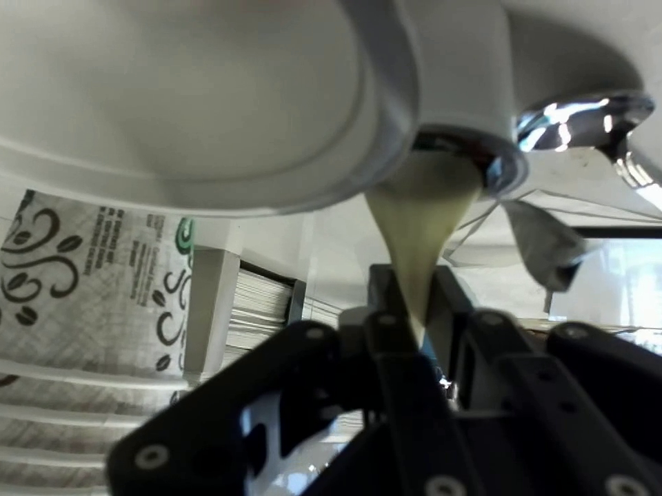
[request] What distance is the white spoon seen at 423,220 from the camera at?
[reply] Around 151 millimetres.
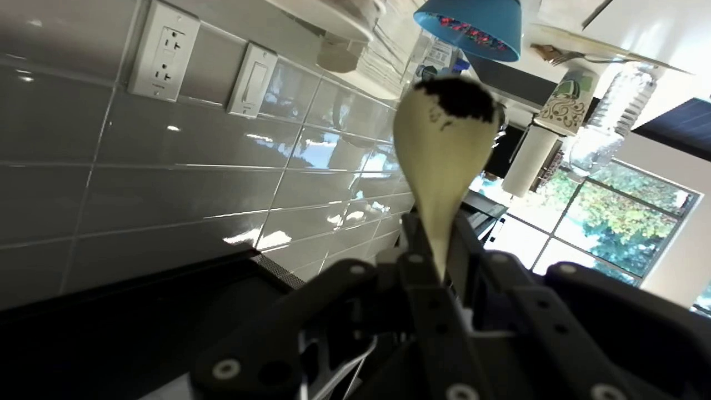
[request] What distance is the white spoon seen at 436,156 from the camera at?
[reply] Around 154 millimetres.
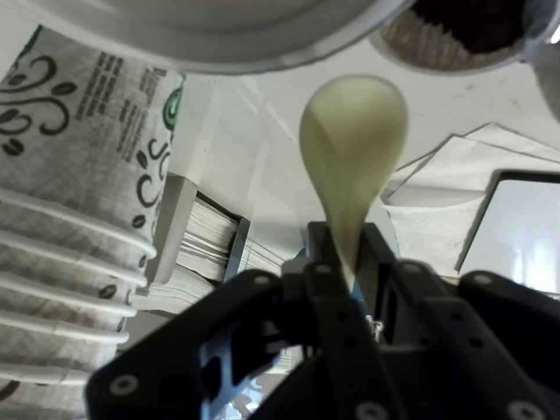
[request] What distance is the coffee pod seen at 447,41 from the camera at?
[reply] Around 127 millimetres.
